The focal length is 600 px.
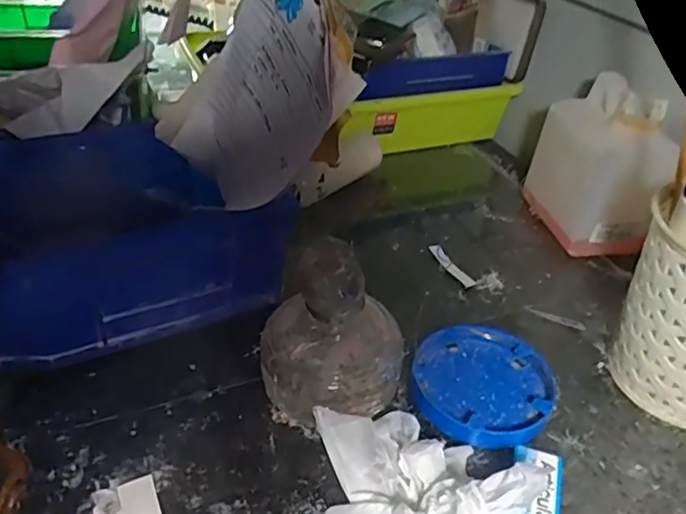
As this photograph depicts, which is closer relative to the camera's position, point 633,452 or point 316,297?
point 316,297

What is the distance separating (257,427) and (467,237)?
0.814 ft

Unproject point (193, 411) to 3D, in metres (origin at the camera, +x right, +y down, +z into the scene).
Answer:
(-0.081, 0.084, 0.328)

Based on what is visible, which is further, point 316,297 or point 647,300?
point 647,300

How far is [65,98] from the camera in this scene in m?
0.382

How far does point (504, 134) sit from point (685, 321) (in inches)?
13.95

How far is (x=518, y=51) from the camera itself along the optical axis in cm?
57.2

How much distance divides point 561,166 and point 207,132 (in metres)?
0.274

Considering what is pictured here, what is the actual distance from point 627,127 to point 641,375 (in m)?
0.175

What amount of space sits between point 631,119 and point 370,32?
0.911 feet

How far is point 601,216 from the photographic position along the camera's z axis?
44.1 centimetres

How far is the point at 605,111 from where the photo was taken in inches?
17.44

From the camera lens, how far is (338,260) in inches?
10.99

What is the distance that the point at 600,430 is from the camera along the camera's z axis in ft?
1.101

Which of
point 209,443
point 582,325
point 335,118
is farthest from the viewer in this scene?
point 582,325

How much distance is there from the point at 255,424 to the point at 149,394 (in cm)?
6.4

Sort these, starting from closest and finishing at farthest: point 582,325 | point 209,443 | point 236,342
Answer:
1. point 209,443
2. point 236,342
3. point 582,325

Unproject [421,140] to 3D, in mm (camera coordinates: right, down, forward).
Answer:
(77, -114, 589)

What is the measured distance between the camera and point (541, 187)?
0.494 m

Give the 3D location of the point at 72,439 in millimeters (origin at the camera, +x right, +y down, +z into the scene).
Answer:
(-138, 93, 310)

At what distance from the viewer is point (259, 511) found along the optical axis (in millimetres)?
284

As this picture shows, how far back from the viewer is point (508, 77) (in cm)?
58.2

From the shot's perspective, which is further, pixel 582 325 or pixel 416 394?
pixel 582 325
